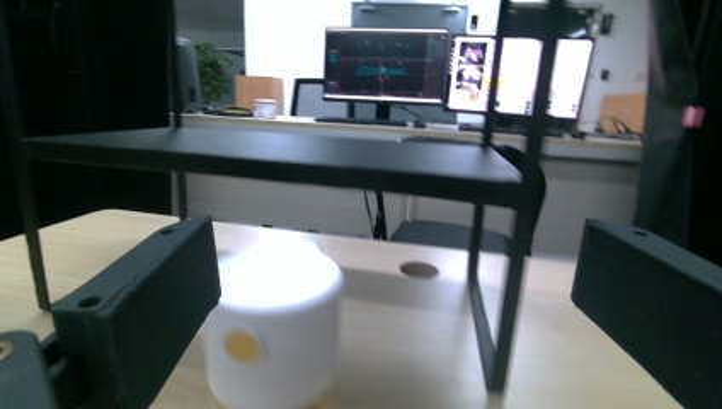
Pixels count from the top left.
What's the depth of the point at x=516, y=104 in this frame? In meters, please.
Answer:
I'd estimate 1.74 metres.
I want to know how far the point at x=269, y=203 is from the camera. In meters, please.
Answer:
Its depth is about 1.75 metres.
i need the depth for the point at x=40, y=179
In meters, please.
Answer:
Roughly 1.26 metres.
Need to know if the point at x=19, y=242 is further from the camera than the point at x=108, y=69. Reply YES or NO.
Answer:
NO
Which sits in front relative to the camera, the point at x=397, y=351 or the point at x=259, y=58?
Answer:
The point at x=397, y=351 sits closer.
